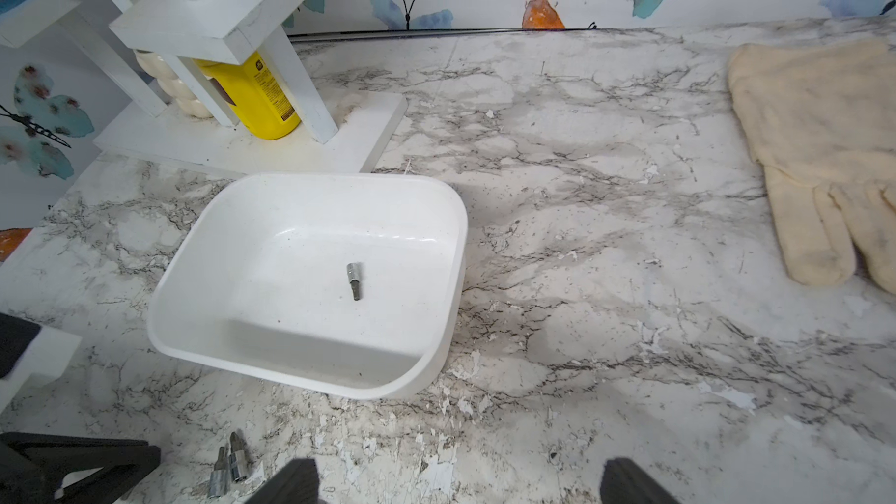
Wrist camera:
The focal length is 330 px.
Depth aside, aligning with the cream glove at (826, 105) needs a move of 31.6 centimetres to the right and 9.6 centimetres up.
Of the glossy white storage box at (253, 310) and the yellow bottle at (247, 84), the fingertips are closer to the glossy white storage box.
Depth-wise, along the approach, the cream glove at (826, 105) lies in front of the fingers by 25.6 centimetres.
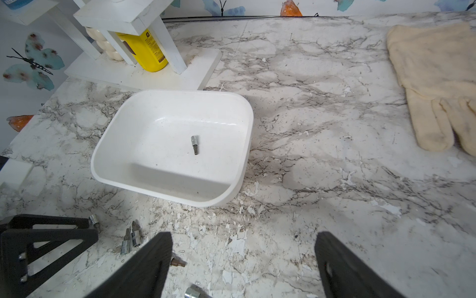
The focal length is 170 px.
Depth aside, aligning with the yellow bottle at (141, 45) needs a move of 19.9 centimetres to the left and 11.0 centimetres up.
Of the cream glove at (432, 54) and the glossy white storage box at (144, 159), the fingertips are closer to the glossy white storage box.
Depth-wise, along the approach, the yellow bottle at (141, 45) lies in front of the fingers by 32.0 centimetres.
